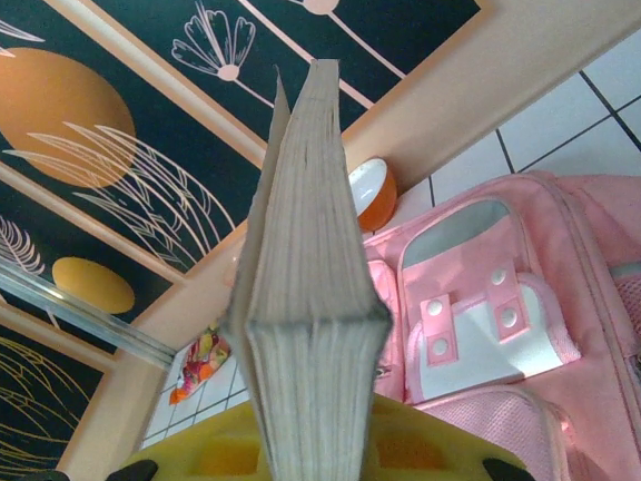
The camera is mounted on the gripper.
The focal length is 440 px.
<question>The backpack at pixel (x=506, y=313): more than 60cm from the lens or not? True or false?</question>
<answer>False</answer>
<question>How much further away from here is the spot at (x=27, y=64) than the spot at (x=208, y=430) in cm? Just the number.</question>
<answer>51.9</answer>
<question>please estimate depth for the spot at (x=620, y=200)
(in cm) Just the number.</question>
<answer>30.7</answer>
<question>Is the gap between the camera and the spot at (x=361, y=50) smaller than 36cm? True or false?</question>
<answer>False</answer>
